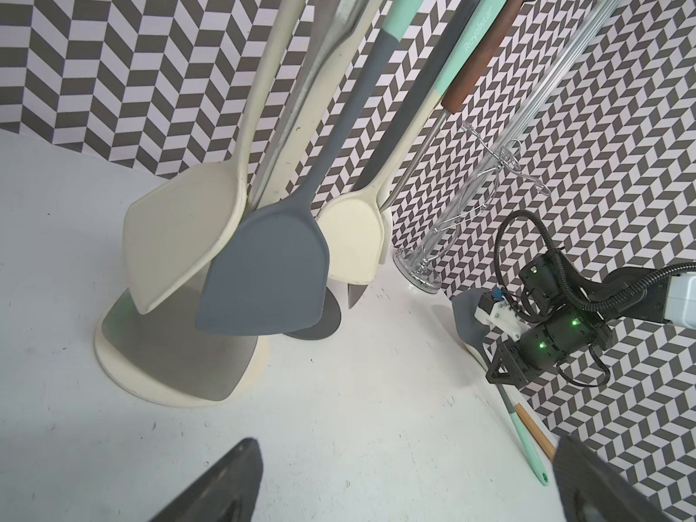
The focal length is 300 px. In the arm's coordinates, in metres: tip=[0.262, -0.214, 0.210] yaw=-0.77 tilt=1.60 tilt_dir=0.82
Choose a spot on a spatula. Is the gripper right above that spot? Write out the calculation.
Spatula: pixel (264, 290)
Spot straight below the gripper: below the image
Offset right in the image: about -0.068 m
Offset up in the image: about 0.133 m
Image right, in the arm's axes = (cos(yaw), sin(yaw)) = (cos(-0.77), sin(-0.77)) = (0.718, -0.696)
Image up, in the arm's axes = (-sin(yaw), cos(yaw)) = (0.696, 0.718)
Move = offset right * image right + offset up * image up = -0.068 * (0.718, -0.696) + 0.133 * (0.696, 0.718) = (0.044, 0.143) m
Goal = tip + move = (0.262, -0.214) + (0.044, 0.143) = (0.306, -0.071) m
Length of the move = sqrt(0.044^2 + 0.143^2) = 0.150 m
Lined up (within 0.02 m)? 0.150 >= 0.02, so no
